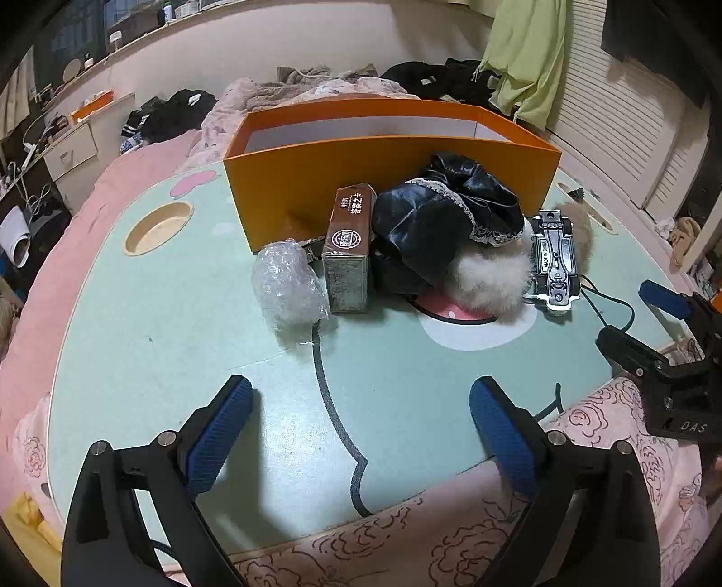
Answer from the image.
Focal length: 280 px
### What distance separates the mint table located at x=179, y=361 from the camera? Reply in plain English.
About 121 mm.

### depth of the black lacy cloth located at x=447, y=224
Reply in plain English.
117 mm from the camera.

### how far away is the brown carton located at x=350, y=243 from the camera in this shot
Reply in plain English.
Depth: 116 mm.

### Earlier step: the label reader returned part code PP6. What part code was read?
The part code read was PP6.

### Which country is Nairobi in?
Kenya

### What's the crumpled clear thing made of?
Clear plastic wrap

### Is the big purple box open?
The big box is orange, not purple

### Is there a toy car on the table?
Yes, a silver one

